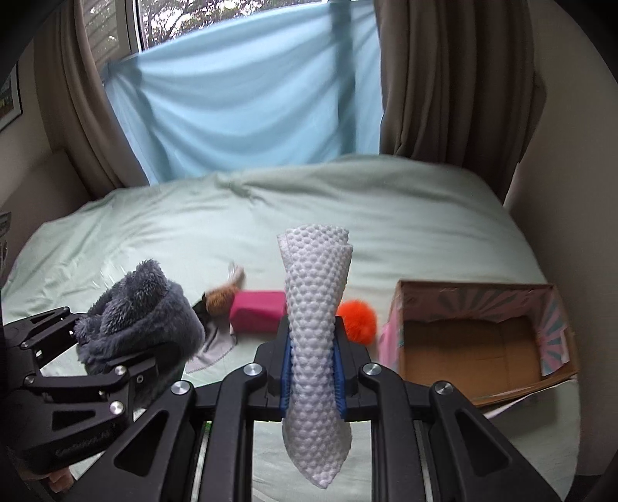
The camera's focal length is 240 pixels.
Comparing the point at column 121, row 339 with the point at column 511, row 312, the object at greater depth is the point at column 511, row 312.
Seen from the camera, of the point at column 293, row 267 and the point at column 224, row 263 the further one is the point at column 224, row 263.
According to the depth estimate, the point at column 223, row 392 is 7 centimeters from the camera.
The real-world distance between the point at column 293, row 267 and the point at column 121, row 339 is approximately 10 centimeters.
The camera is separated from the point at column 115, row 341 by 9 centimeters.
